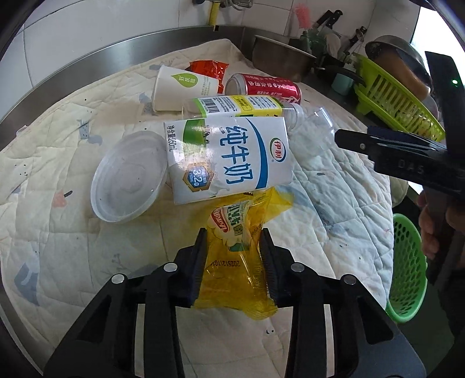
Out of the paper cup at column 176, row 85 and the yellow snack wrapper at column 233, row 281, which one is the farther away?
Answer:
the paper cup
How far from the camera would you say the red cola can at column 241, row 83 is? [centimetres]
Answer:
about 21.0 centimetres
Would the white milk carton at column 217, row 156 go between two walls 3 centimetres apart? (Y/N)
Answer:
N
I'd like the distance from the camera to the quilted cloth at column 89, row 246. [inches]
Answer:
about 4.7 inches
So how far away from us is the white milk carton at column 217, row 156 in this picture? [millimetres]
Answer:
about 135 millimetres
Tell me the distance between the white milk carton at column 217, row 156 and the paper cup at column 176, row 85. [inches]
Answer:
about 5.2 inches
